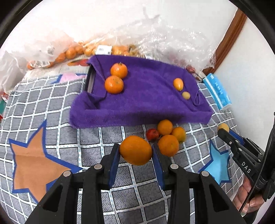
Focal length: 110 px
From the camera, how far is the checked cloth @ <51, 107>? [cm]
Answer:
17.3 centimetres.
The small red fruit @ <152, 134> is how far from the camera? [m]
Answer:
0.188 metres.
